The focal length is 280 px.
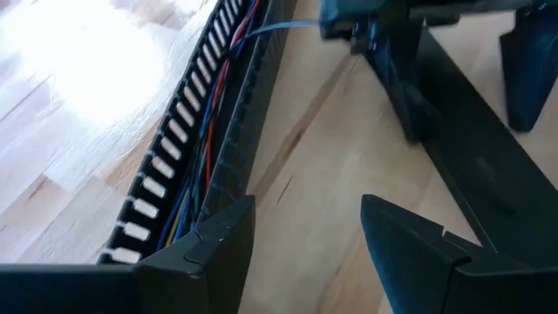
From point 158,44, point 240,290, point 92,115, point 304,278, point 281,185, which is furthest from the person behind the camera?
point 158,44

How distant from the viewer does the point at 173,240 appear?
18.5cm

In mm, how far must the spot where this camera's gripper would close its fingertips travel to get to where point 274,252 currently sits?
78

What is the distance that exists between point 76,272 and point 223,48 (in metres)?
0.24

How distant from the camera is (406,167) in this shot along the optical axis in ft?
0.62

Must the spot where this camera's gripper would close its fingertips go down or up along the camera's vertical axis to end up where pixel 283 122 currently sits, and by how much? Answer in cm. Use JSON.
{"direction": "up", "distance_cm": 4.7}

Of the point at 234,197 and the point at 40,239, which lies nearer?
the point at 234,197

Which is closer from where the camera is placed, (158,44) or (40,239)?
(40,239)

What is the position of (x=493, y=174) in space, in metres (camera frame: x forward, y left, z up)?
(0.177, -0.134, -0.010)

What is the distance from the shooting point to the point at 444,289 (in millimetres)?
62

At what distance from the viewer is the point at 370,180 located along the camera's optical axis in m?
0.19

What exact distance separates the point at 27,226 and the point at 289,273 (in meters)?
0.20

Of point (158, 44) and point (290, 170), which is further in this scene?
point (158, 44)

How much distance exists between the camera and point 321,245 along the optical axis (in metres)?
0.17

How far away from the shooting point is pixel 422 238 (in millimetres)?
70

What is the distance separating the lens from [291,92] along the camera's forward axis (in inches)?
9.18

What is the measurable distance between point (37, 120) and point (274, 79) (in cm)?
22.1

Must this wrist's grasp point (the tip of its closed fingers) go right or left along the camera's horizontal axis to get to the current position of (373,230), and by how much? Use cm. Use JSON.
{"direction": "right", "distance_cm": 2.2}

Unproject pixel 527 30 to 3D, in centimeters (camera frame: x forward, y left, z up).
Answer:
(18.1, -16.0, 8.3)

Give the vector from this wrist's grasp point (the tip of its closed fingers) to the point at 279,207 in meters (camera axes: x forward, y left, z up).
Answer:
(0.079, 0.011, -0.013)

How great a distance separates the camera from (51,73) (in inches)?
11.21

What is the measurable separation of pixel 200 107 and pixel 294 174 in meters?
0.09

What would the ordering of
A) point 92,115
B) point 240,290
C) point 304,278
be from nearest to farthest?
point 240,290, point 304,278, point 92,115

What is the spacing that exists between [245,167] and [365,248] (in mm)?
92

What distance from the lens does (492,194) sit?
17.2 centimetres

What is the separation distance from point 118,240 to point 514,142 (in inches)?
9.82

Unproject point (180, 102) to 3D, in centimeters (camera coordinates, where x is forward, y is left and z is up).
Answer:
(19.5, 6.9, 3.9)
